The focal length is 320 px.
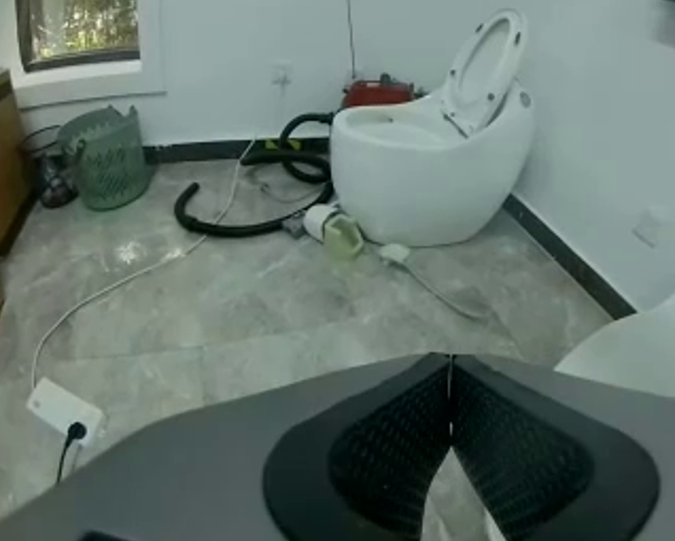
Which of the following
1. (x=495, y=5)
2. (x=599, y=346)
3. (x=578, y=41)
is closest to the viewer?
(x=599, y=346)

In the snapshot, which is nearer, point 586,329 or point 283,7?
point 586,329

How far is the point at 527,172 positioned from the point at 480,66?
1.697 feet

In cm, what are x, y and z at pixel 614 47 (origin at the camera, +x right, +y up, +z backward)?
(81.0, 66.5, -55.8)

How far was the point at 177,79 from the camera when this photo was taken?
1262mm

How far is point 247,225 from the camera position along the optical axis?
115.8cm

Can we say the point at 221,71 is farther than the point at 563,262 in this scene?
Yes

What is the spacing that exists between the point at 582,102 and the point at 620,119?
0.555 feet

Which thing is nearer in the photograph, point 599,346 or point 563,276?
point 599,346

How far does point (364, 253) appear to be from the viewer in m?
1.11

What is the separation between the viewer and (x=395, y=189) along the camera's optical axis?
0.91 metres

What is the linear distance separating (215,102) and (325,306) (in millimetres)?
1075

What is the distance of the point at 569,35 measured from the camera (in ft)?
2.28

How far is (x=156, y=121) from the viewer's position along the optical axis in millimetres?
1374

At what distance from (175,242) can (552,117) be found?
144.0 centimetres

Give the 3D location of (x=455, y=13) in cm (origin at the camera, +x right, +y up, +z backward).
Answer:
(48.3, 121.5, -112.3)

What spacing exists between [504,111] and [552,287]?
0.65 m

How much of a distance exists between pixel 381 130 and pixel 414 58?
1.972ft

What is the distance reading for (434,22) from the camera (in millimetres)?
1161

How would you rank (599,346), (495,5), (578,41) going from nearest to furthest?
(599,346) → (578,41) → (495,5)

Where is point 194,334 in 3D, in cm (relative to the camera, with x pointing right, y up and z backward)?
(-38.0, -17.3, -89.1)

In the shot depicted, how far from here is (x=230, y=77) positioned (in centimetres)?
129.8

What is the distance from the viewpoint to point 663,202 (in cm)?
57.8
